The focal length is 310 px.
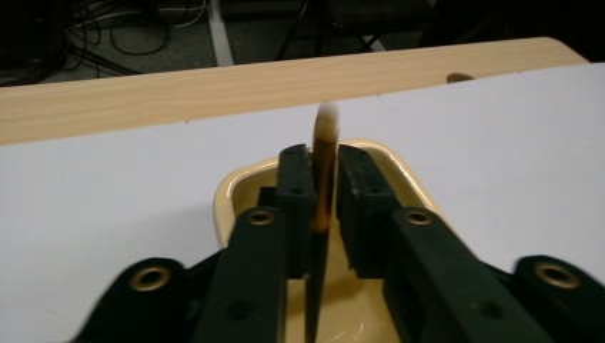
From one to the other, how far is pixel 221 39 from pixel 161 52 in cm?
28.3

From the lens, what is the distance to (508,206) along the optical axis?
0.870ft

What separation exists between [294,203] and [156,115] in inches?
11.10

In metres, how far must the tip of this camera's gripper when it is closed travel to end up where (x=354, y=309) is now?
0.125

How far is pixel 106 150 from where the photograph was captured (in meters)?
0.255

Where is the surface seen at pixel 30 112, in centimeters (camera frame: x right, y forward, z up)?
(-26.4, 29.8, 5.8)

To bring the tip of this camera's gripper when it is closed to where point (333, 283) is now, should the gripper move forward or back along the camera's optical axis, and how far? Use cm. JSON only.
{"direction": "forward", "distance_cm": 9.4}

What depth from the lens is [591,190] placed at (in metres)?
0.288

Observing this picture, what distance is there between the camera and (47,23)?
4.137 feet

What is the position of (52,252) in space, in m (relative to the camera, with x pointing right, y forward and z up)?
(-0.165, 0.203, -0.053)

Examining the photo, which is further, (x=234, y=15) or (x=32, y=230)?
(x=234, y=15)

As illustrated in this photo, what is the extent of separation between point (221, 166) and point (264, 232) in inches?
7.70

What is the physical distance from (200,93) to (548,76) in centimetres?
43.0

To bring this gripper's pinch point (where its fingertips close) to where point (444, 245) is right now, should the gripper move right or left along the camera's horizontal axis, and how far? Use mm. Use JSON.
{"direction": "right", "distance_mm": 20}

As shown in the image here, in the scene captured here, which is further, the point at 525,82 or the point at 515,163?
the point at 525,82

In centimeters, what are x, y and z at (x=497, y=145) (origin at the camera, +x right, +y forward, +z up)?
(19.5, 30.8, 2.7)

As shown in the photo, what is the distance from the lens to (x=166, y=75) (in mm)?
346

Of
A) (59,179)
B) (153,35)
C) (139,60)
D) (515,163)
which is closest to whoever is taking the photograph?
(59,179)

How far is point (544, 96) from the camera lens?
36.6 cm

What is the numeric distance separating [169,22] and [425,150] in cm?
168.4

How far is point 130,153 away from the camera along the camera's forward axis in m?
0.256

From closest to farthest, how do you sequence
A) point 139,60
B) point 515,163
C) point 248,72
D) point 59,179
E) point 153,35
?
point 59,179 → point 515,163 → point 248,72 → point 139,60 → point 153,35

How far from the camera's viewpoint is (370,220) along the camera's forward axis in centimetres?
7.9

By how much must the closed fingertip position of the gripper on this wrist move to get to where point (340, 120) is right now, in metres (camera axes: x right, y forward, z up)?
(0.026, 0.187, 0.051)

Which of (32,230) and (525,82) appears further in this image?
(525,82)

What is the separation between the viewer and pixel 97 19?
1509 millimetres

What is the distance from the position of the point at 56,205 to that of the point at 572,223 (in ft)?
1.353
